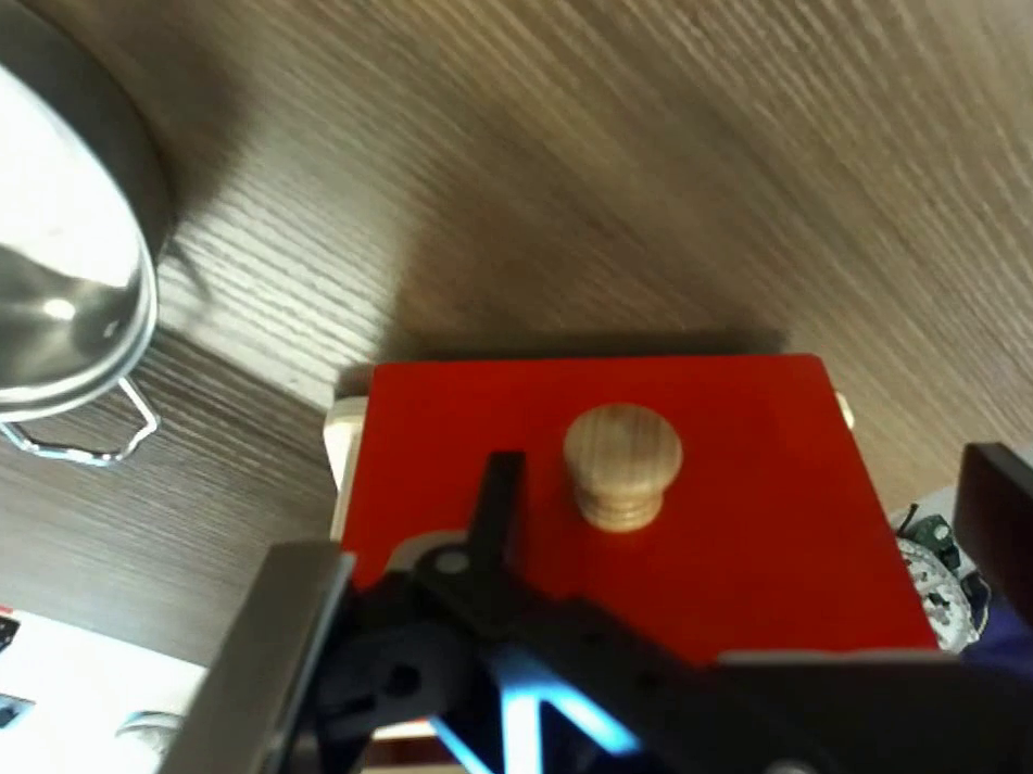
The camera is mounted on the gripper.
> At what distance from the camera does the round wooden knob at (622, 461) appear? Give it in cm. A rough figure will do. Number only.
16
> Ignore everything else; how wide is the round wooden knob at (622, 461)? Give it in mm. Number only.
23
